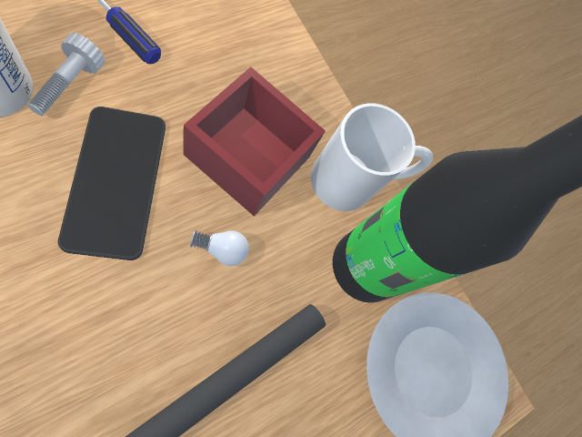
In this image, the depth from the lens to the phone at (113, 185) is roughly 41.3 cm.
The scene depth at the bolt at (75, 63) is 42.2 cm.
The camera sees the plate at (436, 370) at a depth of 43.5 cm.
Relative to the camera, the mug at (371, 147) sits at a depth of 46.1 cm.
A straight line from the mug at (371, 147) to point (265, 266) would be 16.5 cm long.
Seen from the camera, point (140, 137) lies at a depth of 43.4 cm.
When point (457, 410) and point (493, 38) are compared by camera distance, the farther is point (493, 38).
